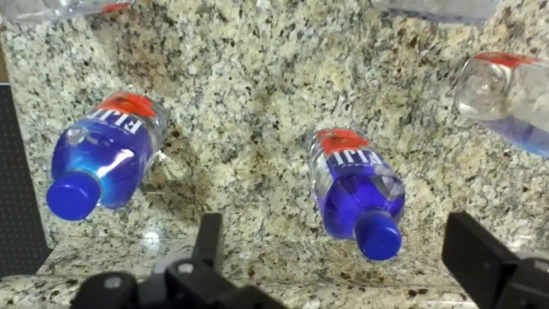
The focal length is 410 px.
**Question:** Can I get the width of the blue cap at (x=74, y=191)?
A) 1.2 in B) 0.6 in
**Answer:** A)

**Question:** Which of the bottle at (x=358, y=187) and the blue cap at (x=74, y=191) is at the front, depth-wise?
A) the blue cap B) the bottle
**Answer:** A)

